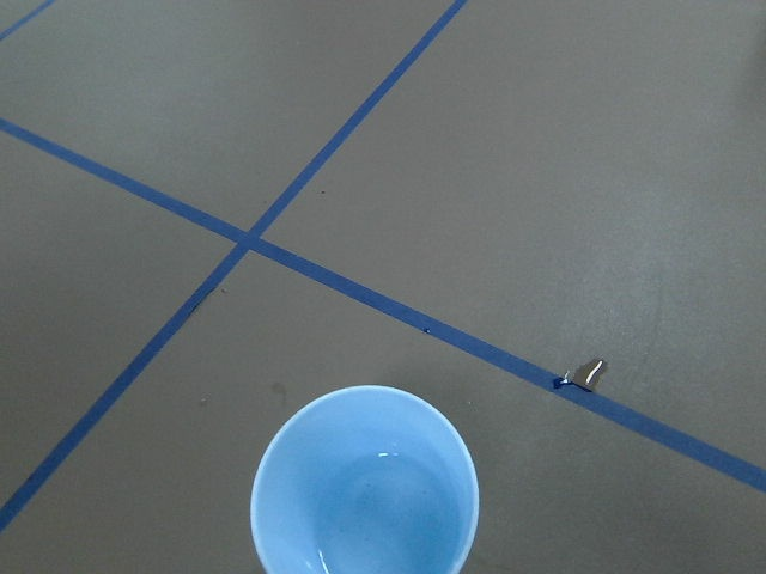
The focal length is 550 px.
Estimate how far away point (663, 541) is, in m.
0.238
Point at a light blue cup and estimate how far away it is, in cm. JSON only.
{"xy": [365, 489], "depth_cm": 25.2}
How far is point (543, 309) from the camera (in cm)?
30.6
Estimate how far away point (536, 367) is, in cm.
28.8
